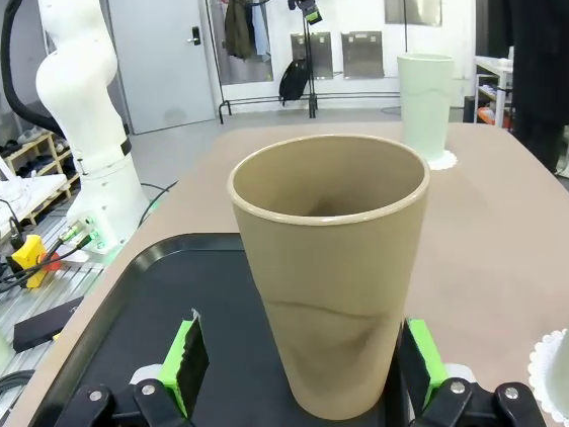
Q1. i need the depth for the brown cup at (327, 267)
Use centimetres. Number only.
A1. 12.9

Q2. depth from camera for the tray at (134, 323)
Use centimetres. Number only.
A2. 30.2

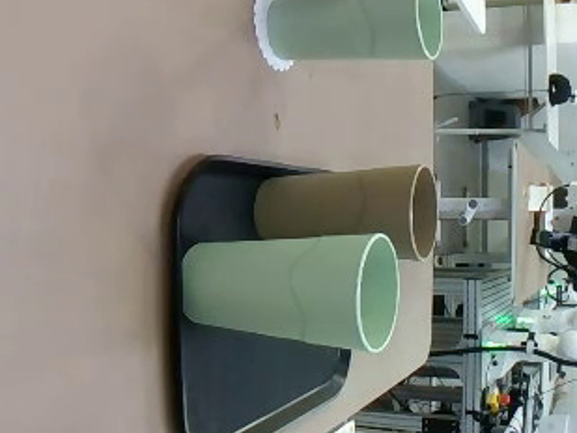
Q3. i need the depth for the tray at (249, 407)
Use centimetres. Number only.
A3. 62.7

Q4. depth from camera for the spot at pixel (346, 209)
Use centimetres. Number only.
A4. 57.7

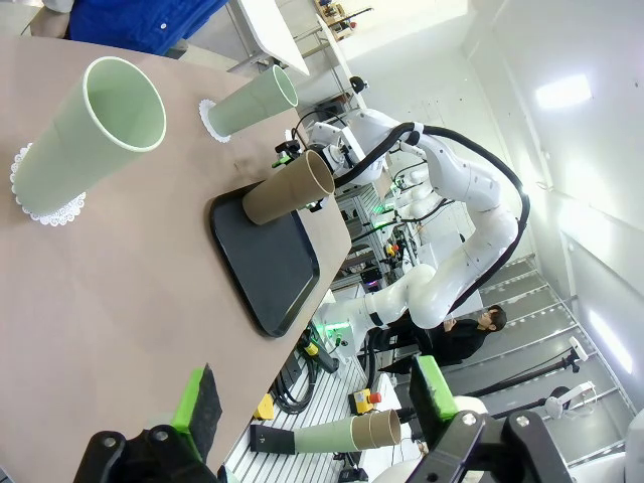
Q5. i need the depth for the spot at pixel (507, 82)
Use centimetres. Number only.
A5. 373.0

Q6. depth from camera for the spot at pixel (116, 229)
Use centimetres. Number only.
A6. 37.5

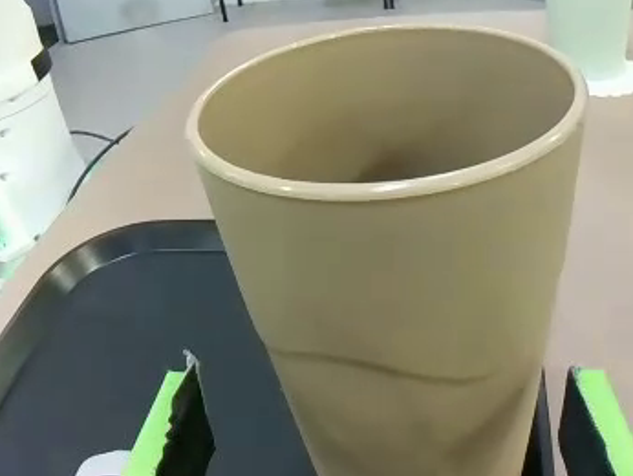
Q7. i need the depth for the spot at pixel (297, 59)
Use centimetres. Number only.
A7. 16.8

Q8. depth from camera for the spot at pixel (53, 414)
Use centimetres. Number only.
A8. 28.8

